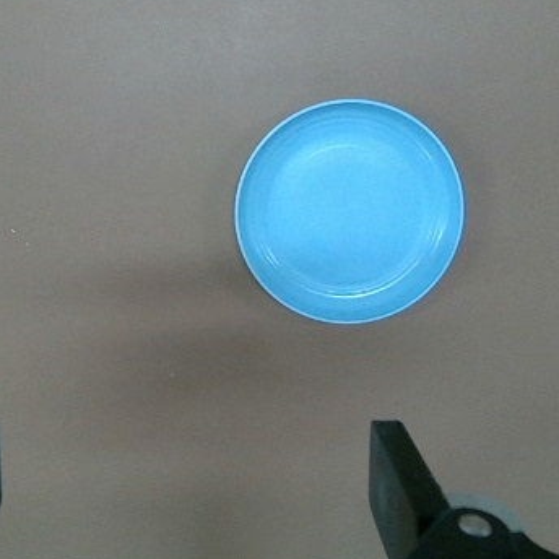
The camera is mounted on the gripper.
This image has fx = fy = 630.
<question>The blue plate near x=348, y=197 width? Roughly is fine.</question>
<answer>20 centimeters</answer>
